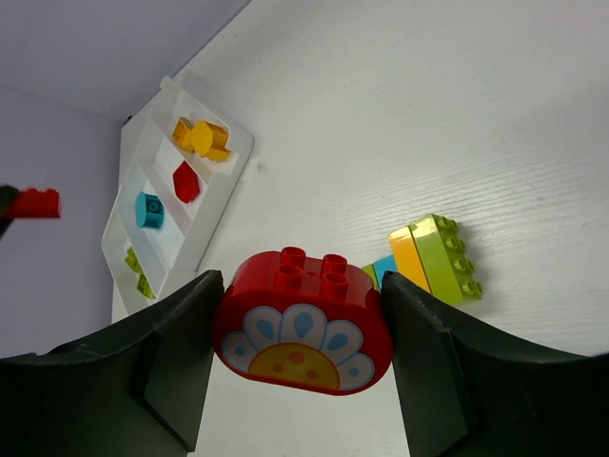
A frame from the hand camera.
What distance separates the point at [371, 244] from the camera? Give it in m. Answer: From the viewpoint of this photo, the point at [371, 244] is 0.332 m away.
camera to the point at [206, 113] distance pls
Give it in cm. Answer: From the viewpoint of this photo, the point at [206, 113] is 56.3 cm away.
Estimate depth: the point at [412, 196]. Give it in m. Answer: Looking through the camera, the point at [412, 196] is about 0.309 m away.
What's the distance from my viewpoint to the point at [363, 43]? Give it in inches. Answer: The z-distance from the camera to the point at [363, 43] is 14.5 in.
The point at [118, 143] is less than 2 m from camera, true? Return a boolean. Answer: True
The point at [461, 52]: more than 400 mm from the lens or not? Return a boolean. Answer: False
